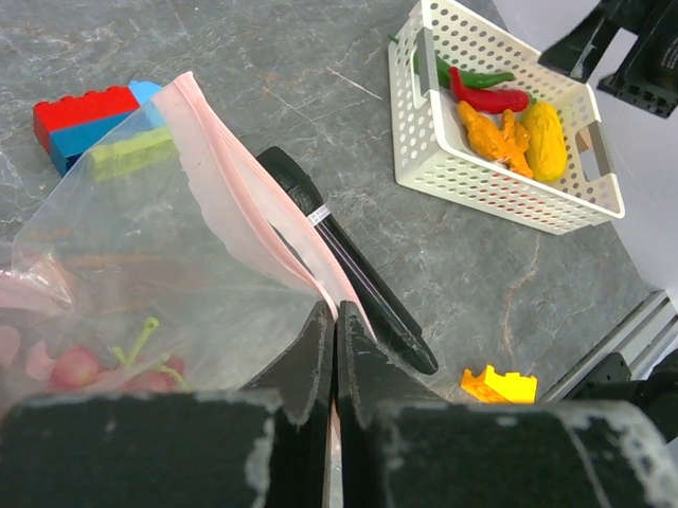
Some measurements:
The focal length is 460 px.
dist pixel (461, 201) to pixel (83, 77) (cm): 37.6
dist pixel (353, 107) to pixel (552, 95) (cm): 31.1
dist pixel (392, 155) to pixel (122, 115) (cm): 26.9
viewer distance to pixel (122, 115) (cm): 31.7
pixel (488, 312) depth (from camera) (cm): 48.3
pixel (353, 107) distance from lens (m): 0.482
